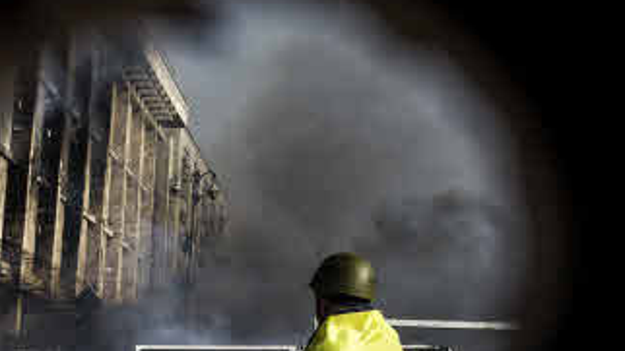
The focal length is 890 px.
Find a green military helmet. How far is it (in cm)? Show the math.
Pixel: (344, 276)
Endpoints: (313, 276), (373, 278)
Apparent size = sqrt((373 - 313)**2 + (278 - 276)**2) = 60 px
Physical size ~ 25.2 cm
Distance from the camera = focal length * physical size / apparent size = 890 * 25.2 / 60 = 373.8 cm
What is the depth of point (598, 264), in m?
2.080
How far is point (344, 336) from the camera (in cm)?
349.8
